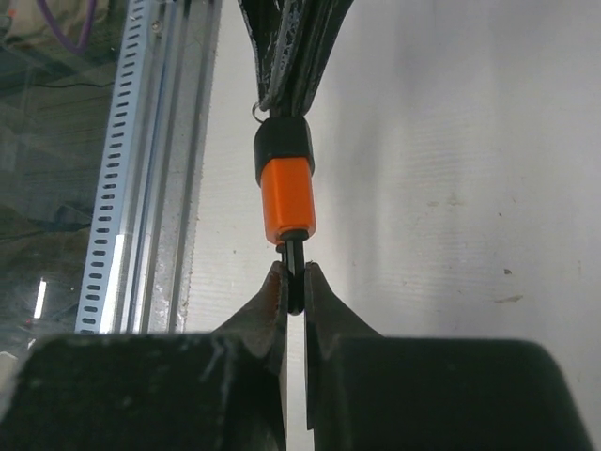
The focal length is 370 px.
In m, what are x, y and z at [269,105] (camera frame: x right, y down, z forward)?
(-0.013, -0.049, 0.147)

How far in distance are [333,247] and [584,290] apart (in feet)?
0.489

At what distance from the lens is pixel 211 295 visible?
0.291 metres

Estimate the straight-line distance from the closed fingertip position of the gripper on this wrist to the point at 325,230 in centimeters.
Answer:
11.8

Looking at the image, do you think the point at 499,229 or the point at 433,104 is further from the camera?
the point at 433,104

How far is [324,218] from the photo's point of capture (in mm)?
267

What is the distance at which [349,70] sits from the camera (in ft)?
0.919

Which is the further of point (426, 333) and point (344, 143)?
point (344, 143)

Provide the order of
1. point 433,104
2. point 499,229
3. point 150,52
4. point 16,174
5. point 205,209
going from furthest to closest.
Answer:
point 16,174, point 150,52, point 205,209, point 433,104, point 499,229

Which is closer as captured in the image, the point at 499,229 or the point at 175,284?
the point at 499,229

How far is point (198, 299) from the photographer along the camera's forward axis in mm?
295

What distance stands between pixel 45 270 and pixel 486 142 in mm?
422

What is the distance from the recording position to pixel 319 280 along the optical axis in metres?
0.121

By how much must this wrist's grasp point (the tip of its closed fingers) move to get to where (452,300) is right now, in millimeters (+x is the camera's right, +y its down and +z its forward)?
(95, 27, 77)

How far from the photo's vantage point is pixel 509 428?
0.030 metres

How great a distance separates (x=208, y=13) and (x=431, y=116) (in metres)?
0.244

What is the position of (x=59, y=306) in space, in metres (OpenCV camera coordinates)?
(-0.239, 0.077, 0.356)

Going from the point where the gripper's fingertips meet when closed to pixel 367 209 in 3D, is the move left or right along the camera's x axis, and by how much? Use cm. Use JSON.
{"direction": "right", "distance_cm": 4.7}

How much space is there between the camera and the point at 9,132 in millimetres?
463

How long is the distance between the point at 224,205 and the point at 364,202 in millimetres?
116

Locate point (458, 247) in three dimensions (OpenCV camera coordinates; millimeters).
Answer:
(99, 12, 230)

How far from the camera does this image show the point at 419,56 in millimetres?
262

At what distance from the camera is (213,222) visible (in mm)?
303

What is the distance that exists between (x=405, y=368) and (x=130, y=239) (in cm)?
34.8

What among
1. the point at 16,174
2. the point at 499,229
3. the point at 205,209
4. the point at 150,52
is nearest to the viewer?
the point at 499,229

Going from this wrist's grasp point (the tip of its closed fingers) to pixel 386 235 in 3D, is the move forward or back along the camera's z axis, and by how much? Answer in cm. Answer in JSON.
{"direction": "forward", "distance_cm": 9.9}
